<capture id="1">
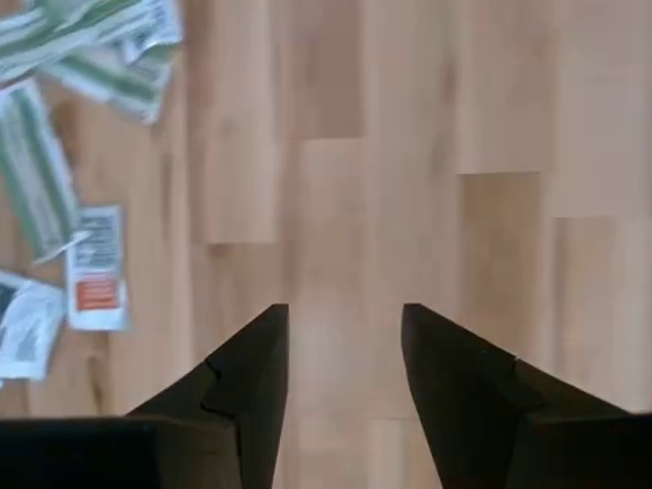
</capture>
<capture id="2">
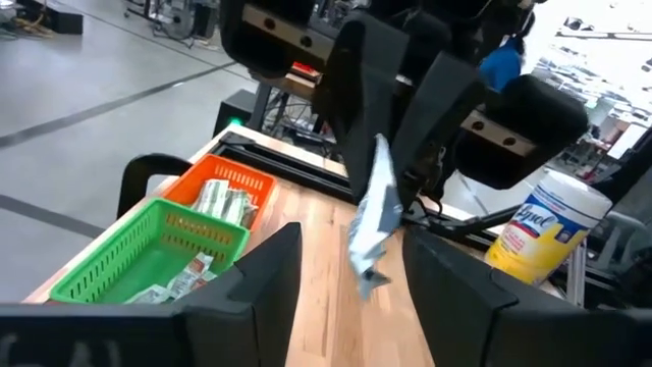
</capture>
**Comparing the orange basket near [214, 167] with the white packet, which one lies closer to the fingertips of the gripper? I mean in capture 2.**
the white packet

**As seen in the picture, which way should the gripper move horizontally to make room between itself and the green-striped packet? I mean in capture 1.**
right

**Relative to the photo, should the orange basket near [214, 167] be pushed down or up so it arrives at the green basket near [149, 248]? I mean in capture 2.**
down

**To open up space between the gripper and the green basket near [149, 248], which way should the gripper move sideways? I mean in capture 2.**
right

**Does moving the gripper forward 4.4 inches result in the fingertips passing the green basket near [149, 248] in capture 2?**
nope

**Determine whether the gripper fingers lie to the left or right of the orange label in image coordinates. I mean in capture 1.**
right

